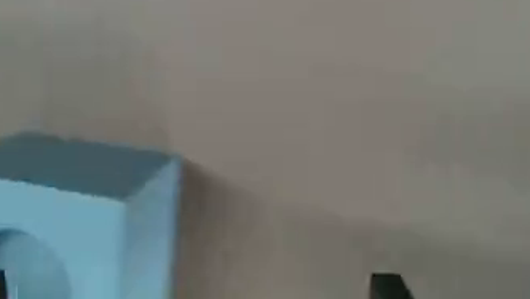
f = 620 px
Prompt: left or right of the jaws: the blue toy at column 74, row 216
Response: left

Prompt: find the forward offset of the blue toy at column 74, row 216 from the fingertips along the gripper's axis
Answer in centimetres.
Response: approximately 9.3 cm

